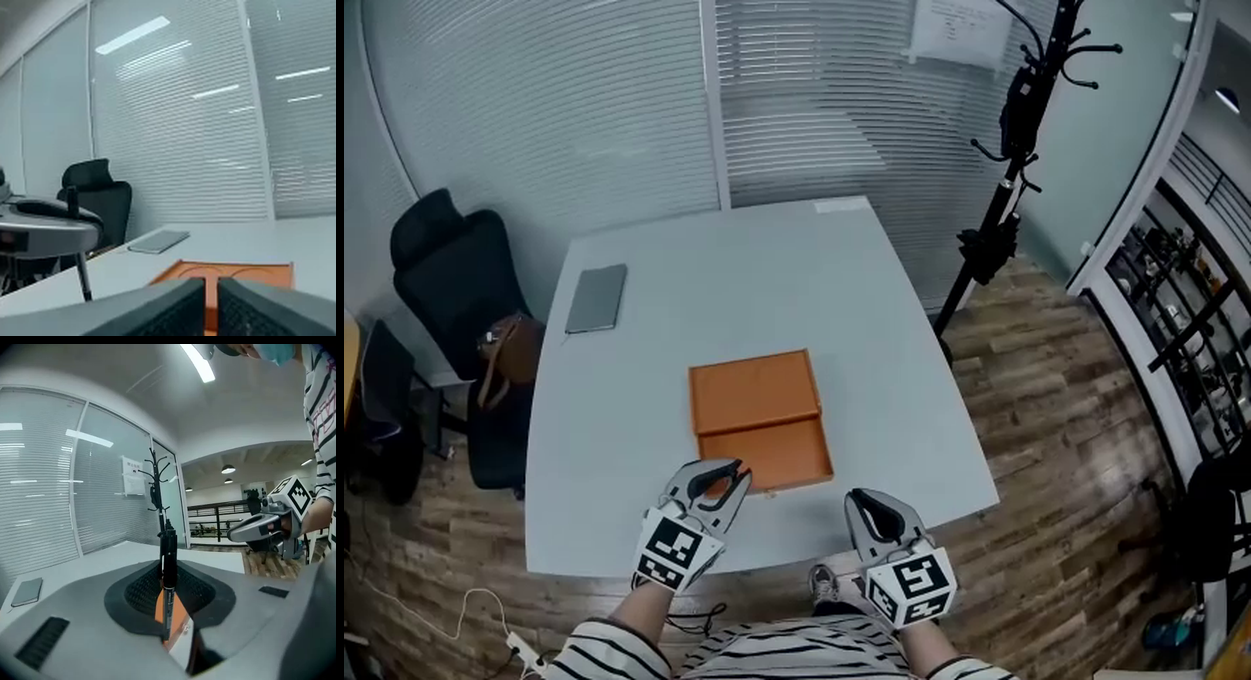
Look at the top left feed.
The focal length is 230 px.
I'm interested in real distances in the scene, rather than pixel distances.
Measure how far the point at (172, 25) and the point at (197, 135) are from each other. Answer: I get 0.658 meters.
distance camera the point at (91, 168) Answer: The camera is 1.354 meters from the point at (91, 168).
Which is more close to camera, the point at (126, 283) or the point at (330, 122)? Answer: The point at (126, 283) sits closer.
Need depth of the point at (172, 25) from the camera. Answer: That's 1.198 meters.
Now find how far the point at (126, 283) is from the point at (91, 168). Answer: That's roughly 0.876 meters.
